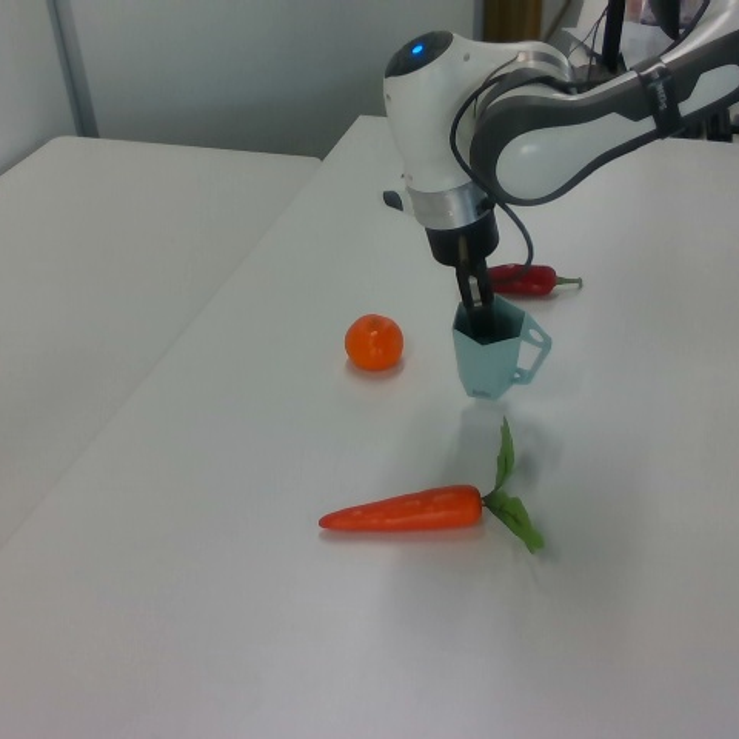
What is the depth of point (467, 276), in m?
1.003
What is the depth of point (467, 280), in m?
1.008
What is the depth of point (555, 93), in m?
0.811
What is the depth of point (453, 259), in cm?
99.3
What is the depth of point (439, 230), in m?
0.986
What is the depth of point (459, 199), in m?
0.935
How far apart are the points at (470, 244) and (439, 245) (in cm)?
3.3
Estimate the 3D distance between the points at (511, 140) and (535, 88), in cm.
5.9
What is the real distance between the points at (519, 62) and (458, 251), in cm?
20.4
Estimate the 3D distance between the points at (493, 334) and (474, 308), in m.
0.098
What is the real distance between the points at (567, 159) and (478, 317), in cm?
25.4
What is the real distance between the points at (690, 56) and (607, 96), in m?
0.070
